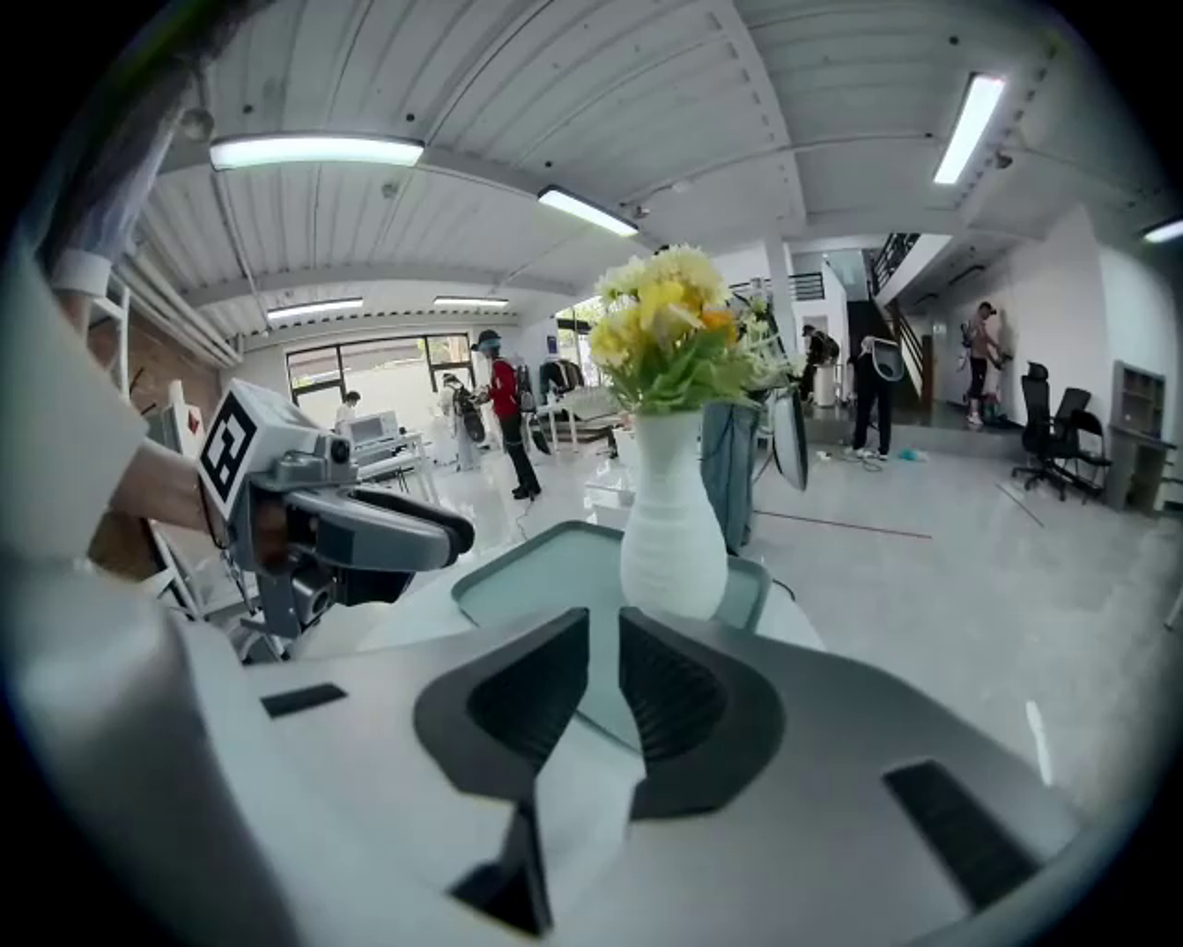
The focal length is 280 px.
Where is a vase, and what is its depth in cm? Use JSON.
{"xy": [673, 526], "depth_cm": 21.7}
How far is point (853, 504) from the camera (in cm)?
154.8
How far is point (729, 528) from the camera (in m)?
1.180
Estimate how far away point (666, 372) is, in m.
0.183
